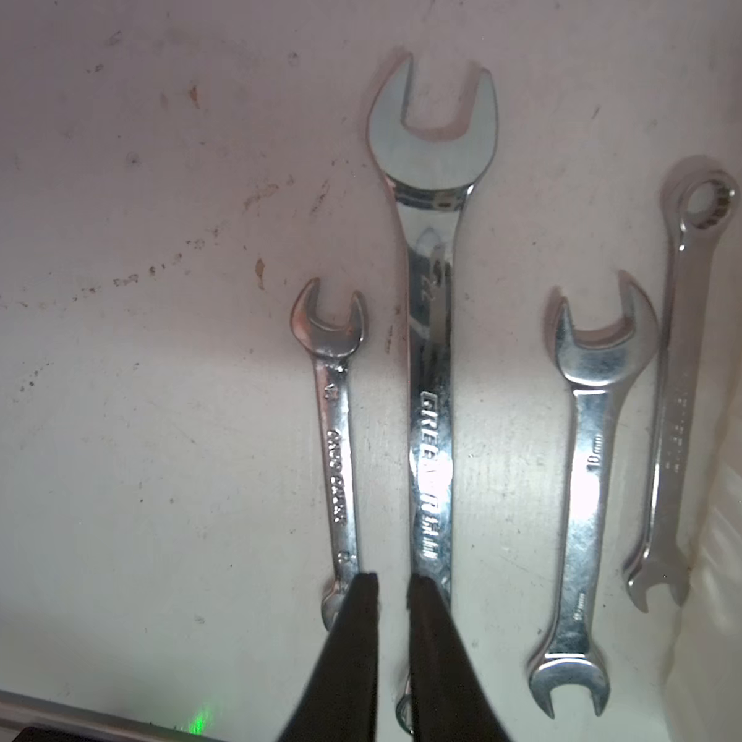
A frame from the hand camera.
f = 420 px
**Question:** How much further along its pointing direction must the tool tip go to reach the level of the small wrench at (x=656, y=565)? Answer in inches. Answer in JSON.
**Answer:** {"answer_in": 1.9}

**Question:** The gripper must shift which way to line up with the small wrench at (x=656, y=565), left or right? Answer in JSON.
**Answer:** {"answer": "right"}

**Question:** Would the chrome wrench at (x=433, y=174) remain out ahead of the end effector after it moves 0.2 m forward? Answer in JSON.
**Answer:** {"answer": false}

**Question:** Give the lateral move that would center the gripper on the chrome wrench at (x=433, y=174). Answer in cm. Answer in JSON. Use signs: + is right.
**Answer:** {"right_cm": 1.5}

